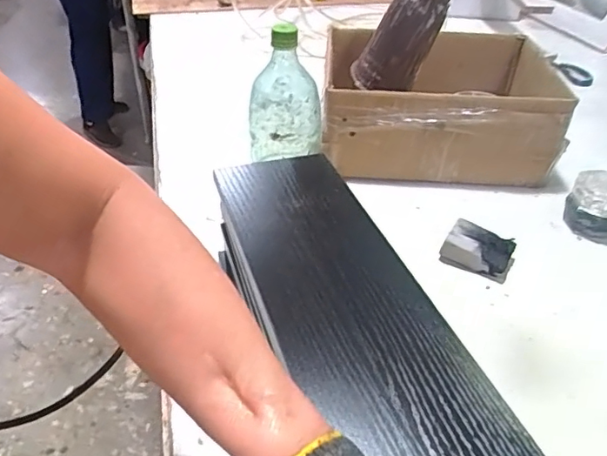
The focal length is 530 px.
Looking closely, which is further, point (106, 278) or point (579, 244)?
point (579, 244)

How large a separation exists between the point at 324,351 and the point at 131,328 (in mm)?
137

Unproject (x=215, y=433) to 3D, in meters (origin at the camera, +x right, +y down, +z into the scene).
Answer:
(-0.043, 0.101, 0.260)

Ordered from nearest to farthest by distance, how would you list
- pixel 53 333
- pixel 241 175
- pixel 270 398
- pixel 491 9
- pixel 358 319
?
pixel 270 398
pixel 358 319
pixel 241 175
pixel 491 9
pixel 53 333

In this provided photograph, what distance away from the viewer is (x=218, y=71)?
1.457 m

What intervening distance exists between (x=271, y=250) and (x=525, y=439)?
0.764ft

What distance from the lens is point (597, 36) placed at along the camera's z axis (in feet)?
4.105

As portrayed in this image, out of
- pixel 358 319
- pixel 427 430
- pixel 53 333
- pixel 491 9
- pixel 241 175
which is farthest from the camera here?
pixel 53 333

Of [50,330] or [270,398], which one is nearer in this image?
[270,398]

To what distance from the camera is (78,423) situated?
1407mm

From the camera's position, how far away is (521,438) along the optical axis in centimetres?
30.7

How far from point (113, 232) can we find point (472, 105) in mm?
529

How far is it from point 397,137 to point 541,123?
180mm

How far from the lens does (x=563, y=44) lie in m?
1.336

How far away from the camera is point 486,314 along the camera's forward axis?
22.24 inches

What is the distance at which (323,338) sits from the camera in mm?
367

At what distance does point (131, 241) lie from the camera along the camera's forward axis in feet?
0.903

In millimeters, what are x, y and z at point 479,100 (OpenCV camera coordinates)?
(220, -159, 659)

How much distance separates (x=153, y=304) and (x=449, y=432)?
185mm

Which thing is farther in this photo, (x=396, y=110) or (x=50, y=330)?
(x=50, y=330)

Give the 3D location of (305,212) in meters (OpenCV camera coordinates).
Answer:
(0.002, -0.014, 0.482)

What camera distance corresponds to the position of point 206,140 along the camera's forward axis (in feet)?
5.455

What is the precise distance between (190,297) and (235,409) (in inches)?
2.37
